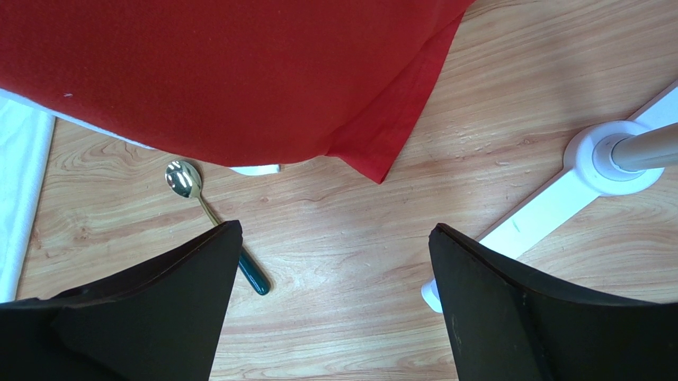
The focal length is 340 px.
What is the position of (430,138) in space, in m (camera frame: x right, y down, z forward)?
(0.091, -0.048, 0.322)

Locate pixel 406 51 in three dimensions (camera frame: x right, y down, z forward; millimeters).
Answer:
(57, -109, 269)

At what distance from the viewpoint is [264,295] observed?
0.366 meters

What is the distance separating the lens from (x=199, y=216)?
399mm

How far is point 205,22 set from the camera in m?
0.115

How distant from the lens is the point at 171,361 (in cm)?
8.8

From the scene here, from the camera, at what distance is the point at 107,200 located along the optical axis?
17.38 inches

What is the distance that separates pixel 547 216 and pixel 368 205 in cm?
15.4

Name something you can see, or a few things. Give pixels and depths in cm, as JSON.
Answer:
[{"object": "spoon", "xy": [184, 179], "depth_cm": 38.8}]

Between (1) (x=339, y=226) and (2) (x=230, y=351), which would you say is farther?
(2) (x=230, y=351)

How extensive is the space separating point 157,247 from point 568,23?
0.487 metres

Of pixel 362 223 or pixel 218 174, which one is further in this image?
pixel 218 174

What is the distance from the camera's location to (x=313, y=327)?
35.7 cm

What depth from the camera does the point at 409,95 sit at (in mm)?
323

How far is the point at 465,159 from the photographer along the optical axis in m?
0.313

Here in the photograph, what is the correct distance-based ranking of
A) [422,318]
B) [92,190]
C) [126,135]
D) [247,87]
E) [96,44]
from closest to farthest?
[96,44] → [126,135] → [247,87] → [422,318] → [92,190]

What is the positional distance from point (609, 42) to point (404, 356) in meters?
0.330

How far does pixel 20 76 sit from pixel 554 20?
1.177ft
